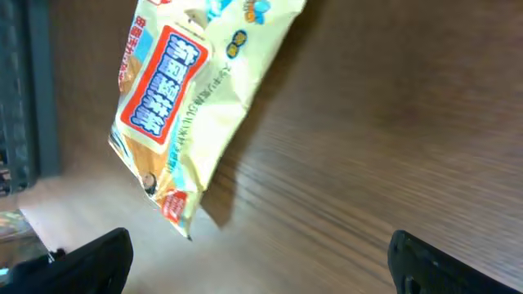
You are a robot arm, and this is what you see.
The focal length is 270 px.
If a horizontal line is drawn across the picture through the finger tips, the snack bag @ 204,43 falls above it.
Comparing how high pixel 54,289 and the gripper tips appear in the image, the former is lower.
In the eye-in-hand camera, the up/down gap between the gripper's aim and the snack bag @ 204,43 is 0.06 m up.
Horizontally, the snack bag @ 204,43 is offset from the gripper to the left.
